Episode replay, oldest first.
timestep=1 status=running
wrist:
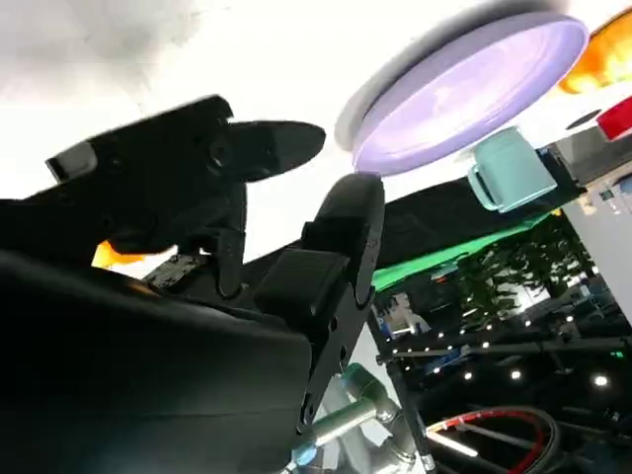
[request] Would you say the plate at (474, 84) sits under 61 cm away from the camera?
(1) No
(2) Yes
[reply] 2
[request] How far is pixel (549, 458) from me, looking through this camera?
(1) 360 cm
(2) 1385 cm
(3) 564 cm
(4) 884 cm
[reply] 1
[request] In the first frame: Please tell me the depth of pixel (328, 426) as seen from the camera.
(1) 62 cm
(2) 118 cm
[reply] 2
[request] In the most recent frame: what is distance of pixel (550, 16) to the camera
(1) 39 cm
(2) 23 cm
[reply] 2
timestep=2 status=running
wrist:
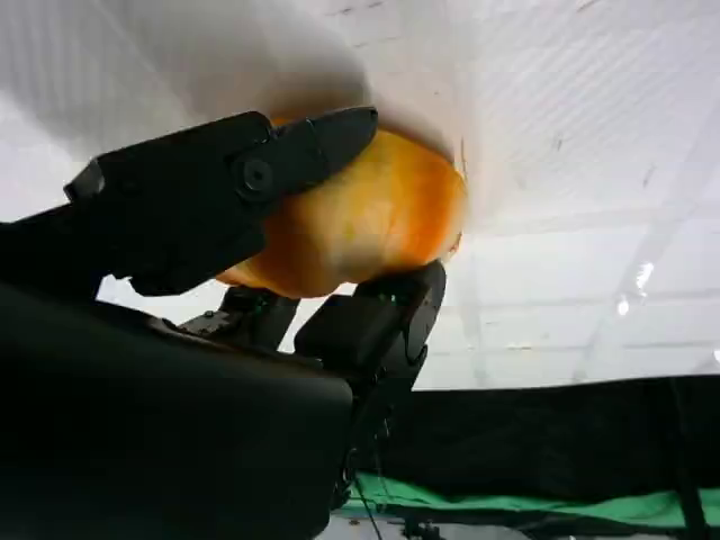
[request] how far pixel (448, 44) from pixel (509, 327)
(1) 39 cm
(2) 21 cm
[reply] 2
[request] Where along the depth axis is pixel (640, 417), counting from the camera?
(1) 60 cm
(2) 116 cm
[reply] 1
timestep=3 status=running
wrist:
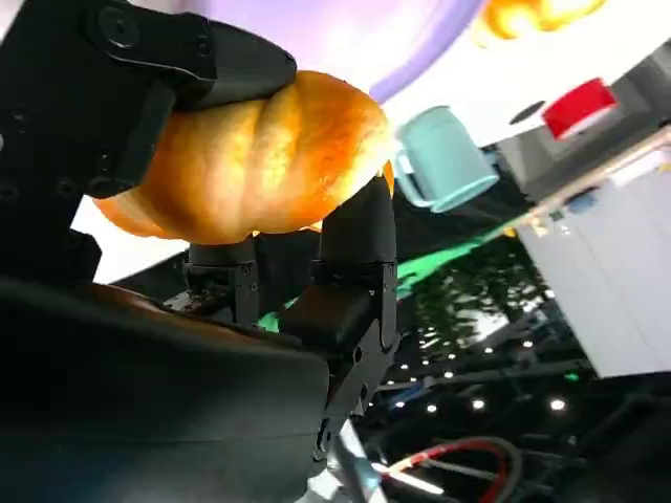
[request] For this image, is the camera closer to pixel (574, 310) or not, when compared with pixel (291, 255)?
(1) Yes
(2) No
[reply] 2
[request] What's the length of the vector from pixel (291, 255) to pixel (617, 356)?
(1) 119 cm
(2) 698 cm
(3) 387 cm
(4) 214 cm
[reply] 4
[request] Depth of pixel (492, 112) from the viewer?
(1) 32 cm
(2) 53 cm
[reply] 2
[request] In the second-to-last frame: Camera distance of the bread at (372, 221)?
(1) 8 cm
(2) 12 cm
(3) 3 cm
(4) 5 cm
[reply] 2
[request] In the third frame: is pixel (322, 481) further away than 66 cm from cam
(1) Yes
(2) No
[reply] 1
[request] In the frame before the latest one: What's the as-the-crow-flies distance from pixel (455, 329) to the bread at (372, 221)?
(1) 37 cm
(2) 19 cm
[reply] 2
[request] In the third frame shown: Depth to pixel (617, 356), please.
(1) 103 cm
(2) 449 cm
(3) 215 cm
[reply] 3
